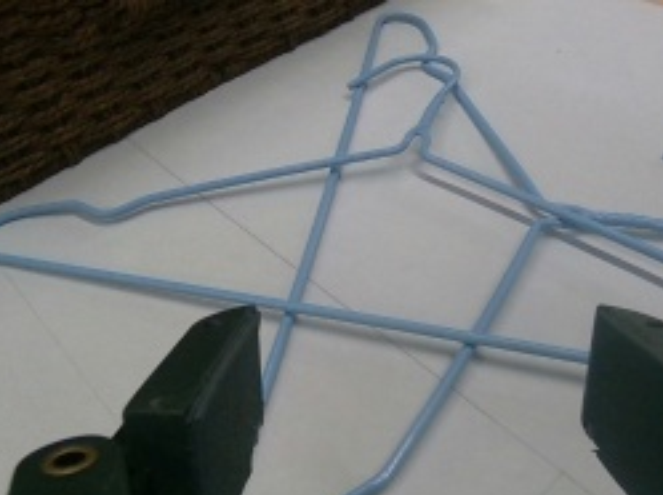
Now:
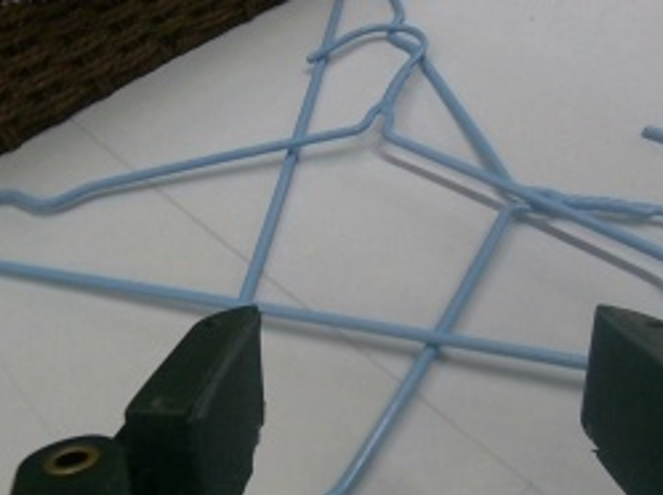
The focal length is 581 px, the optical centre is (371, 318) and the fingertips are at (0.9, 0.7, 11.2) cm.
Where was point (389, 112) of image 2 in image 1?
[426, 135]
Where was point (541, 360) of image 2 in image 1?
[572, 360]
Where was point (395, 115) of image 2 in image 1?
[431, 137]
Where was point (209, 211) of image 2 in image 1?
[258, 222]
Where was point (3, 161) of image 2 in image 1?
[66, 174]
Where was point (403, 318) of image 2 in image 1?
[441, 320]
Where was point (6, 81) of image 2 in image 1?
[72, 102]
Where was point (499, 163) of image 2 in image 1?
[529, 182]
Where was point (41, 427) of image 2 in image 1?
[106, 412]
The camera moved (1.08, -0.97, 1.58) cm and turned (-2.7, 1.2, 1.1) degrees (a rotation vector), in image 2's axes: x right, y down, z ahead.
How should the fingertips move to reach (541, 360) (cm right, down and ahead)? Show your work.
Match in image 1: (572, 360)
Lens distortion: small
With the camera's turn undone = (572, 360) rotated by (2.7, -1.2, -1.1) degrees = (559, 329)
Parallax in y = 329 - 360 = -31 px
Pixels from centre = 329 - 318 = 11 px
Depth = (focal length * move down - pixels from centre * move ahead) / parallax = (581 * (-0.97) - 11 * 1.58) / (-31) = (-563.57 - 17.38) / (-31) = -580.95 / (-31) = 18.7 cm
Right of the camera = (x - centre x) * depth / focal length = (541 - 371) * 18.7 / 581 = 5.5 cm
Down from the camera = (y - centre y) * depth / focal length = (360 - 318) * 18.7 / 581 = 1.4 cm
From the fingertips = (right, down, depth) - fingertips = (5.5, 1.4, 18.7) - (0.9, 0.7, 11.2) = (4.6, 0.7, 7.5) cm
Would the fingertips close on that exact spot? no
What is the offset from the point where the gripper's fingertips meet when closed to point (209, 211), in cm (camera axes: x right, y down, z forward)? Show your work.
Match in image 1: (258, 222)
Lens distortion: small
With the camera's turn undone = (258, 222) rotated by (2.7, -1.2, -1.1) degrees = (242, 195)
Parallax in x = 242 - 209 = 33 px
Pixels from centre = 242 - 371 = -129 px
Depth = (focal length * move right - pixels from centre * move ahead) / parallax = (581 * 1.08 - (-129) * 1.58) / 33 = (627.48 - (-203.82)) / 33 = 831.3 / 33 = 25.2 cm
Right of the camera = (x - centre x) * depth / focal length = (209 - 371) * 25.2 / 581 = -7.0 cm
Down from the camera = (y - centre y) * depth / focal length = (211 - 318) * 25.2 / 581 = -4.6 cm
From the fingertips = (right, down, depth) - fingertips = (-7.0, -4.6, 25.2) - (0.9, 0.7, 11.2) = (-7.9, -5.3, 14.0) cm
Would the fingertips close on that exact spot? no
